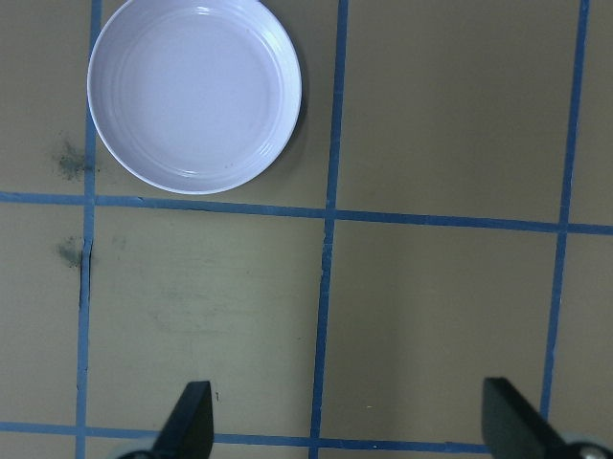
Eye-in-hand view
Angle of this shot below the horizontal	86 deg
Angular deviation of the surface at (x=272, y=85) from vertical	73 deg
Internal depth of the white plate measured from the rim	2 cm
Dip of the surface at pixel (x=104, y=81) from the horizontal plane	38 deg
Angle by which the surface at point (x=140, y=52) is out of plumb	77 deg
